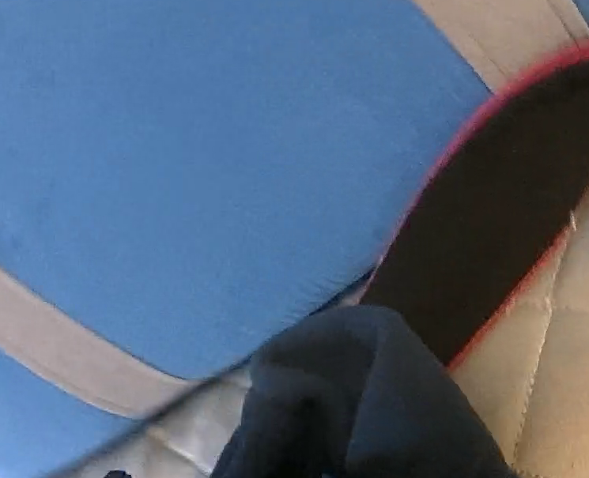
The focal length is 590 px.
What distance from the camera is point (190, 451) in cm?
25.8

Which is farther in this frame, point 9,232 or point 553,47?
point 9,232

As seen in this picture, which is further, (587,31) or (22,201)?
(22,201)

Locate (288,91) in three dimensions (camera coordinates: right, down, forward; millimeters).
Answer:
(-1, -42, 164)

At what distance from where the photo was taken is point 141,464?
28.0 cm

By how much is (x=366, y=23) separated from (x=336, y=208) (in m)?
0.060

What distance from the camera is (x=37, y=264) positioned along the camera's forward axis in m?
0.202

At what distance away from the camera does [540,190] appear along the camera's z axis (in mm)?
154

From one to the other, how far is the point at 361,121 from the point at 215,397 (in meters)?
0.151

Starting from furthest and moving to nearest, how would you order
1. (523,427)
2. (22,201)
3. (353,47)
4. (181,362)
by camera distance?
(181,362)
(22,201)
(353,47)
(523,427)

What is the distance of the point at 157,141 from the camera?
6.85 inches

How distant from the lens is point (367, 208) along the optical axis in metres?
0.186

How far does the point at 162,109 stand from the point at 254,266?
6.3 centimetres

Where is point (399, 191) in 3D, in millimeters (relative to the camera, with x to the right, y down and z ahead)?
(32, -15, 182)

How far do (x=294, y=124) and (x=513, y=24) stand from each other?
70 millimetres

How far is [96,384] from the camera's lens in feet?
0.790

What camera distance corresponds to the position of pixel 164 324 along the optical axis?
218 mm

